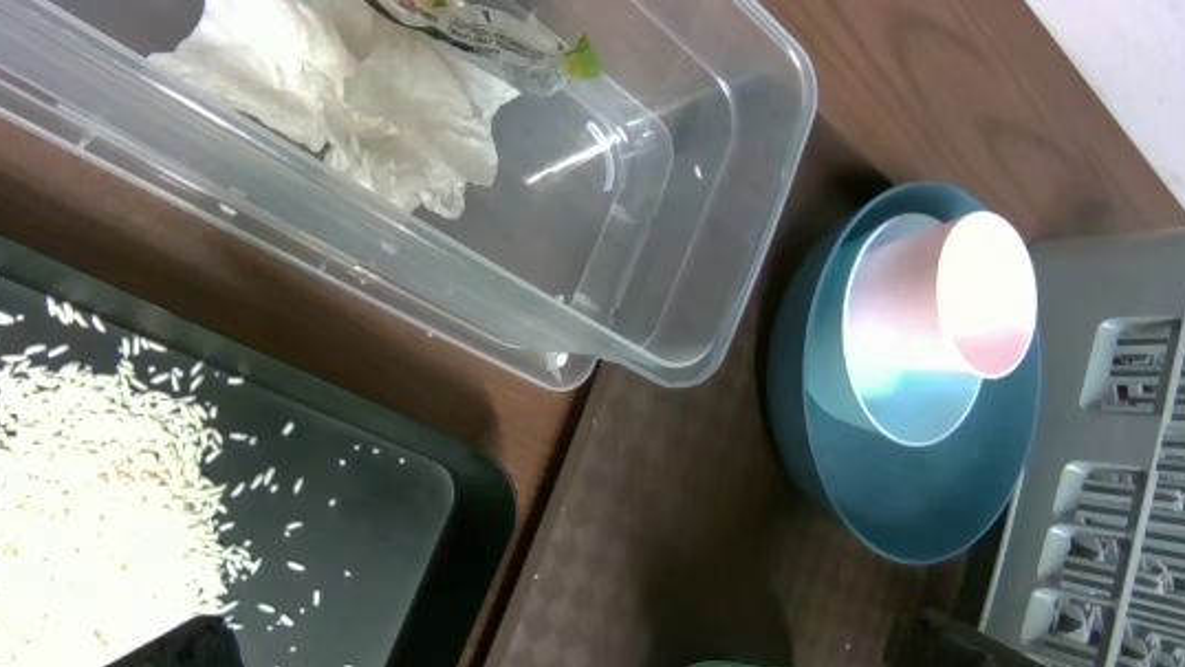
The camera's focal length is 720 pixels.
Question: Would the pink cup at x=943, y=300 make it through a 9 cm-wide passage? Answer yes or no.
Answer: yes

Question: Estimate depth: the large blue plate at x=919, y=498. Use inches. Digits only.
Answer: 16

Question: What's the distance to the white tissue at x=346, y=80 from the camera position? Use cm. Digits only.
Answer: 24

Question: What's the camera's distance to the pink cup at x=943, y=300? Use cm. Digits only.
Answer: 31

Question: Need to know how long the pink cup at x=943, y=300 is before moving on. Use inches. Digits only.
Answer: 4

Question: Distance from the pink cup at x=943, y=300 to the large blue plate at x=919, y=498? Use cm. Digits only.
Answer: 15

